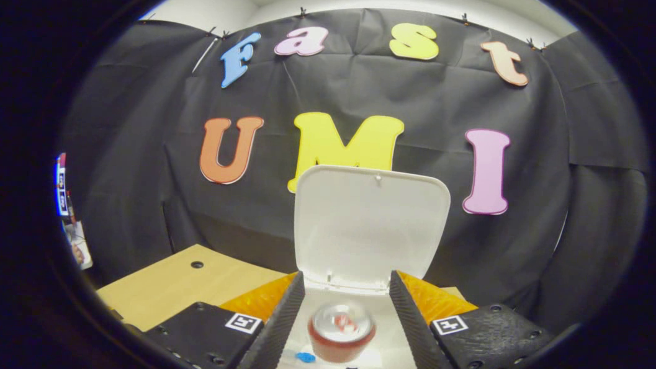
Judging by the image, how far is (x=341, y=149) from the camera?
601 mm

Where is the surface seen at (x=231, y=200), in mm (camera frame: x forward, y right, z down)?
(695, -376, 68)

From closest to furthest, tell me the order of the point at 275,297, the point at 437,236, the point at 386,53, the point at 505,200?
the point at 275,297, the point at 437,236, the point at 505,200, the point at 386,53

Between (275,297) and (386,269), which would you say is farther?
(386,269)

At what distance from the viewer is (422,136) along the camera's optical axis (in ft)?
1.753

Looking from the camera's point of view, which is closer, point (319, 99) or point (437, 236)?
point (437, 236)

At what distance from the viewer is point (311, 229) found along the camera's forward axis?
10.08 inches

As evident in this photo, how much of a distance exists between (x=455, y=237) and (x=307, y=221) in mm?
515

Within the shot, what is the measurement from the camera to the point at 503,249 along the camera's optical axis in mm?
453

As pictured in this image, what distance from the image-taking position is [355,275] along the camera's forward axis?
0.864ft

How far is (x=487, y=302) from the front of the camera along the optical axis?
45.5 centimetres

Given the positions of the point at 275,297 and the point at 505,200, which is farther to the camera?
the point at 505,200

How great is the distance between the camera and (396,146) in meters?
0.558

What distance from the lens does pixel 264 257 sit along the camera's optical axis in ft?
2.253

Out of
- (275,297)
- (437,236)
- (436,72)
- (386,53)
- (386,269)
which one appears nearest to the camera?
(275,297)

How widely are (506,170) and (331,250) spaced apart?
1.953 feet

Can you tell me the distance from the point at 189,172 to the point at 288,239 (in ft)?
1.913

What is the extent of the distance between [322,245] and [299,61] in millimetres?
750

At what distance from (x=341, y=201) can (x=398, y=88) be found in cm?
54.0

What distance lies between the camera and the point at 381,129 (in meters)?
0.567

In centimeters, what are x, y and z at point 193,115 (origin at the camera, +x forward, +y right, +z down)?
(72.8, -66.4, -37.2)

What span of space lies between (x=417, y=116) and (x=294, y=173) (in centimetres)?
44.9

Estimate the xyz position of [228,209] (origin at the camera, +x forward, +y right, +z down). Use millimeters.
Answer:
(698, -395, 107)
